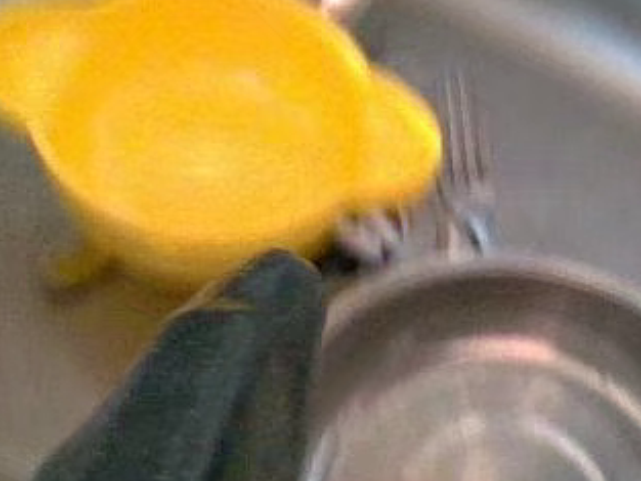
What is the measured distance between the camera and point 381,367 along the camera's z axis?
0.254 meters

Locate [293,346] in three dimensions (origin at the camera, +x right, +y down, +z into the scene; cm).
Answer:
(-0.2, 1.1, 8.5)

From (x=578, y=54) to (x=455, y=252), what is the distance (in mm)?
116

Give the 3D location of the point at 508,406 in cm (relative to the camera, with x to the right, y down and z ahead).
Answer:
(5.9, 5.2, 25.2)

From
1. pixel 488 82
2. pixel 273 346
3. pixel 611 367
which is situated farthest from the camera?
pixel 488 82

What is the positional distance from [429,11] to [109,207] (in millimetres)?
187

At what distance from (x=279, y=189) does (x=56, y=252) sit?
0.275ft

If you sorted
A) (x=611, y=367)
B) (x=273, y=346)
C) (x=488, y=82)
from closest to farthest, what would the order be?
(x=273, y=346) → (x=611, y=367) → (x=488, y=82)

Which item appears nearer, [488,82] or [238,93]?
[238,93]

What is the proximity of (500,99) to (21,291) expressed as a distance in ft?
0.640

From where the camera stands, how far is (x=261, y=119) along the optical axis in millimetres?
271

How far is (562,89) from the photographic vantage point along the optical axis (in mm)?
344

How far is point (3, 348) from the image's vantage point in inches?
10.63

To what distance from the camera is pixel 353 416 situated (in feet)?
0.816

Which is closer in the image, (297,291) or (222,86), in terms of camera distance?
(297,291)

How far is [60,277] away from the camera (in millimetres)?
282

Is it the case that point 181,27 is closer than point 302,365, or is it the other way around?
point 302,365

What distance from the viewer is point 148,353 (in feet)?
0.251

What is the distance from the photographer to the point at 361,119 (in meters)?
0.265

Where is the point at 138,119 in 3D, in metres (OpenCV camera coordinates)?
(-0.055, -0.038, 0.268)

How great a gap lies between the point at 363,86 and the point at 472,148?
7.4 centimetres

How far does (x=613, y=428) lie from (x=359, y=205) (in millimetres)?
104

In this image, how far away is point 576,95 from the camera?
13.47 inches
